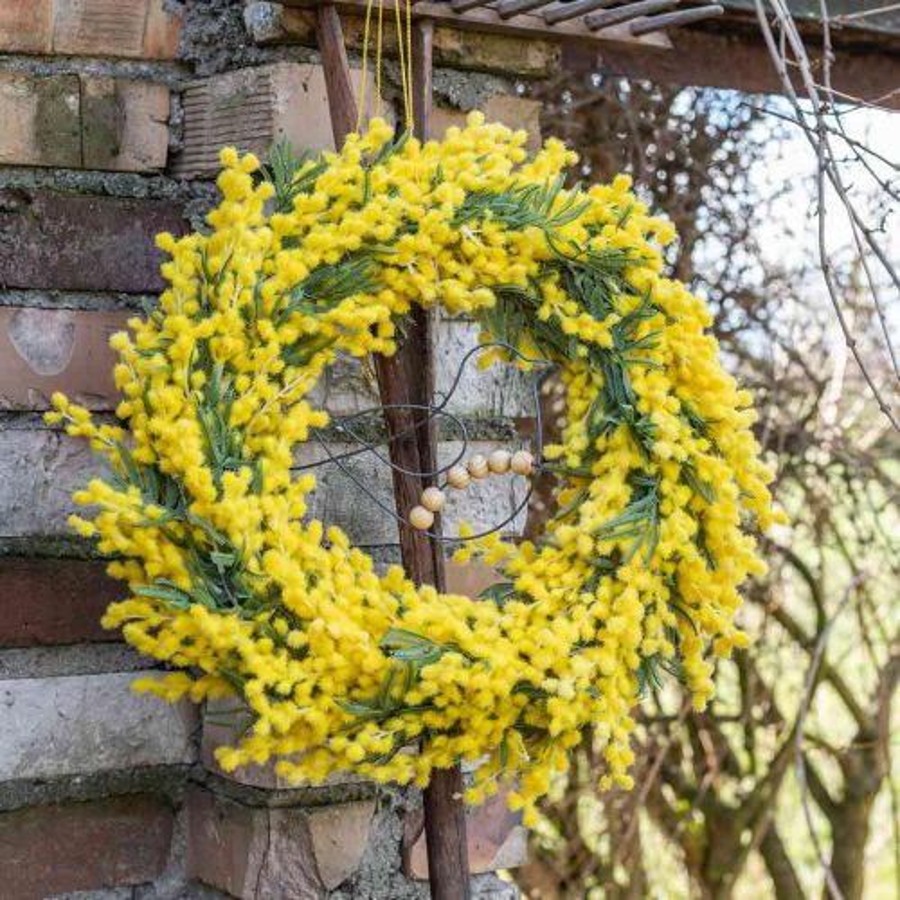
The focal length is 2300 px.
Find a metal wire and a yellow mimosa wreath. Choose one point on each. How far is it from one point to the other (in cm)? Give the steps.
Metal wire: at (405, 432), depth: about 133.5 cm
Yellow mimosa wreath: at (324, 589), depth: about 124.0 cm
Offset across the image: about 9.5 cm
Depth offset = 133.5 - 124.0 = 9.5 cm
Total distance = sqrt(offset across the image^2 + depth offset^2) = sqrt(9.5^2 + 9.5^2) = 13.4 cm
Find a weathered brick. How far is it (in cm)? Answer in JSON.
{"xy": [254, 114], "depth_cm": 139.6}
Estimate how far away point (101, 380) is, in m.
1.391
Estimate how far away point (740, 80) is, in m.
1.764
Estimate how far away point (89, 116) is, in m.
1.398
